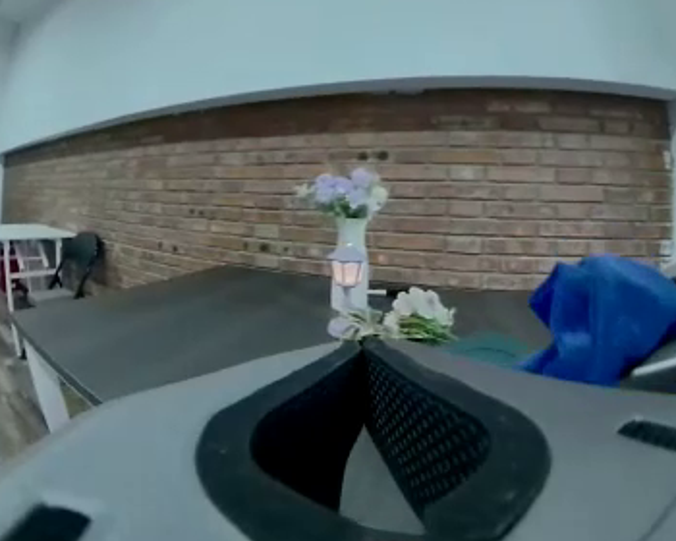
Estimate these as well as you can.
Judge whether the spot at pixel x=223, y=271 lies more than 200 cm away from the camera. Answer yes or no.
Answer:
no
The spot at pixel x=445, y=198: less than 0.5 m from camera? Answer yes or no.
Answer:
no
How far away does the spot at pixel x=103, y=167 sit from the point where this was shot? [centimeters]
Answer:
143.0 cm
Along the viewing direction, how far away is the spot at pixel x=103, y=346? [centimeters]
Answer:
46.6 cm
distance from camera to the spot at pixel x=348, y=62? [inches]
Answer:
30.1 in
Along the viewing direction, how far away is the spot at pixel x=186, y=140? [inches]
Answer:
46.4 in
